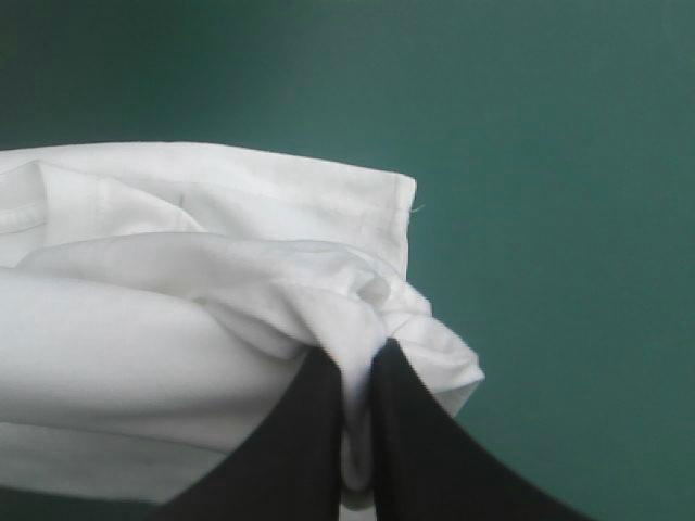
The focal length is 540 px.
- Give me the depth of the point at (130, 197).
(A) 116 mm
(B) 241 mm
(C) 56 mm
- (B) 241 mm
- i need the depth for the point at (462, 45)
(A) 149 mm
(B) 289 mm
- (B) 289 mm
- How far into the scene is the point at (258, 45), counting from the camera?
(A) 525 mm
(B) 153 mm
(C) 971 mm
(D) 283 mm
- (D) 283 mm
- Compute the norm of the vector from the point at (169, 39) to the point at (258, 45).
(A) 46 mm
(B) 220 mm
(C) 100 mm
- (A) 46 mm
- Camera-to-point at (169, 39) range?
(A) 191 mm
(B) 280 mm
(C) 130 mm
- (B) 280 mm
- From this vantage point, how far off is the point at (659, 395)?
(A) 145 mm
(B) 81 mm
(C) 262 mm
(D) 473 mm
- (C) 262 mm
